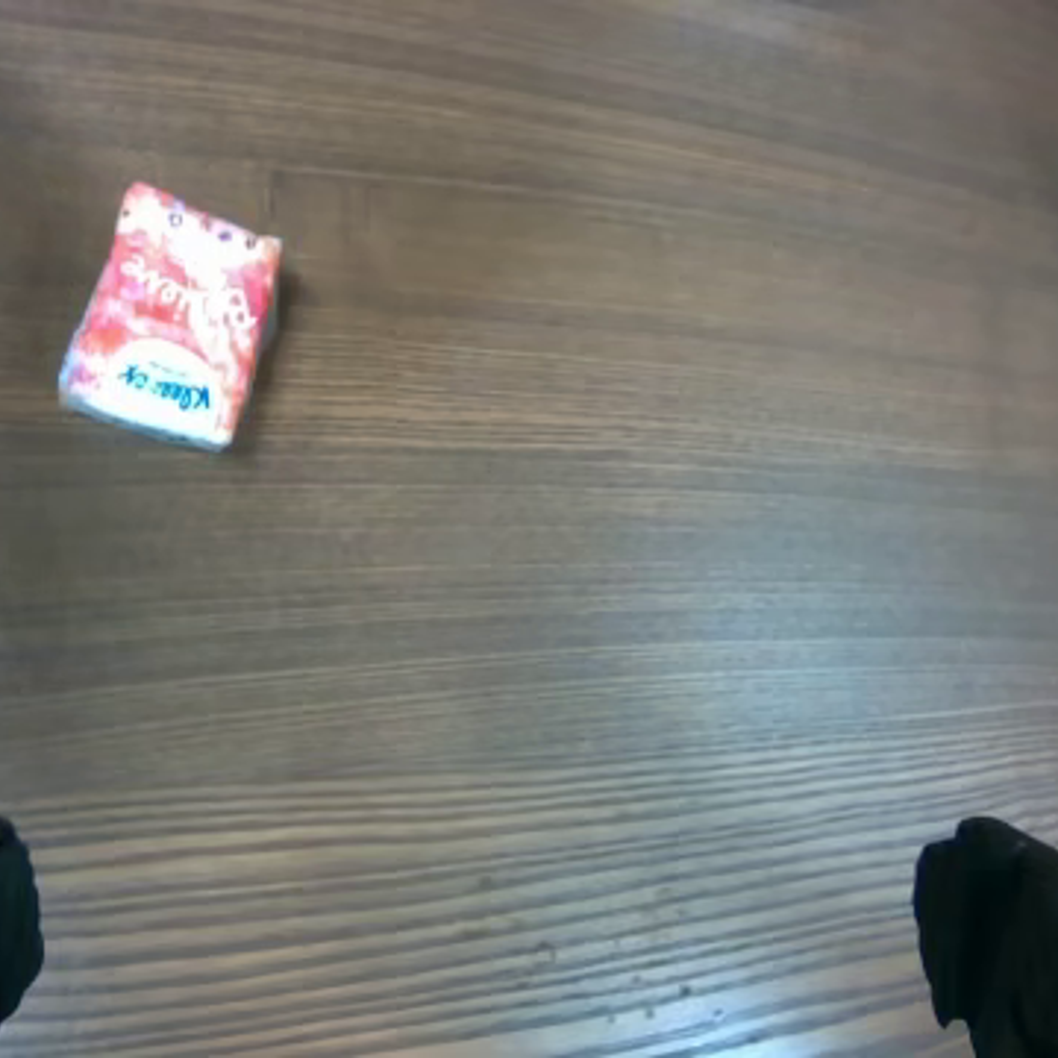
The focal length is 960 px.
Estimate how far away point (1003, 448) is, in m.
0.485
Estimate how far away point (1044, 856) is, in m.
0.081
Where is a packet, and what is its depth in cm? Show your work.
Position in the image: (180, 310)
Edge pixels: (138, 426), (215, 220)
Size in pixels = sqrt((215 - 138)**2 + (426 - 220)**2) = 220 px
True size ~ 7.3 cm
Distance from the camera = focal length * true size / size in pixels = 960 * 7.3 / 220 = 31.9 cm
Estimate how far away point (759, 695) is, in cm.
40.8
